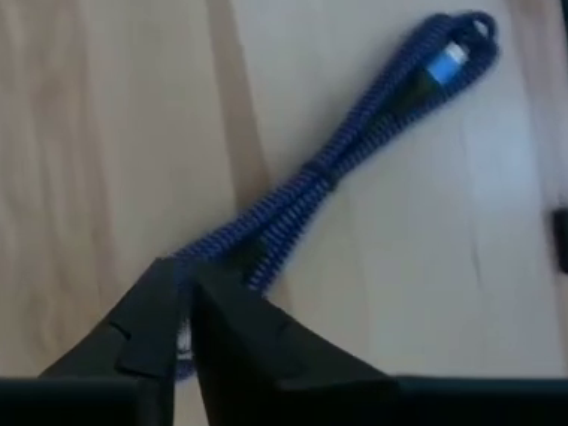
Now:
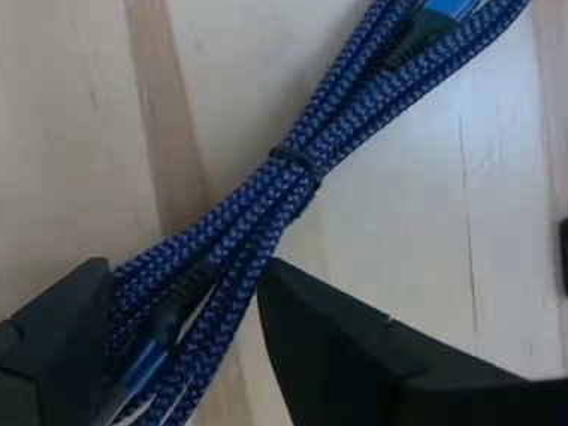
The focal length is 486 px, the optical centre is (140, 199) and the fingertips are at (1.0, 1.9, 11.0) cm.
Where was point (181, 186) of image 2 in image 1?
[249, 170]
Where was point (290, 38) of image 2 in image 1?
[329, 68]
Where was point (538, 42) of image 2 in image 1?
[526, 74]
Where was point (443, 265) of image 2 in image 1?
[452, 242]
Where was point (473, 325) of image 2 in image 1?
[480, 288]
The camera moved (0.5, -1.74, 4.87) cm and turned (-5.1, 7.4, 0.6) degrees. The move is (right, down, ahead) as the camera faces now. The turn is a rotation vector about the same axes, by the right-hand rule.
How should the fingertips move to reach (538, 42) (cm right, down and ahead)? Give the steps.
In image 1: (526, 74)
Lens distortion: small
With the camera's turn undone = (526, 74) rotated by (5.1, -7.4, -0.6) degrees = (440, 36)
Disparity in x = 440 - 538 = -98 px
Pixels from centre = 440 - 140 = 300 px
Depth = (focal length * move right - pixels from centre * move ahead) / disparity = (486 * 0.5 - 300 * 4.87) / (-98) = (243 - 1461) / (-98) = -1218 / (-98) = 12.4 cm
Right of the camera ≈ 10.3 cm
Down from the camera ≈ -4.1 cm
Offset = (right, down, depth) - fingertips = (10.3, -4.1, 12.4) - (1.0, 1.9, 11.0) = (9.3, -6.0, 1.4) cm
Would the fingertips close on that exact spot? no
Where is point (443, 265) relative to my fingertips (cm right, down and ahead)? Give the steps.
In image 1: (452, 242)
Lens distortion: small
With the camera's turn undone = (452, 242) rotated by (5.1, -7.4, -0.6) degrees = (369, 194)
Disparity in x = 369 - 443 = -74 px
Pixels from centre = 369 - 140 = 229 px
Depth = (focal length * move right - pixels from centre * move ahead) / disparity = (486 * 0.5 - 229 * 4.87) / (-74) = (243 - 1115.23) / (-74) = -872.23 / (-74) = 11.8 cm
Right of the camera = (x - centre x) * depth / focal length = (443 - 140) * 11.8 / 486 = 7.4 cm
Down from the camera = (y - centre y) * depth / focal length = (265 - 199) * 11.8 / 486 = 1.6 cm
Offset = (right, down, depth) - fingertips = (7.4, 1.6, 11.8) - (1.0, 1.9, 11.0) = (6.4, -0.3, 0.8) cm
Would the fingertips close on that exact spot? no
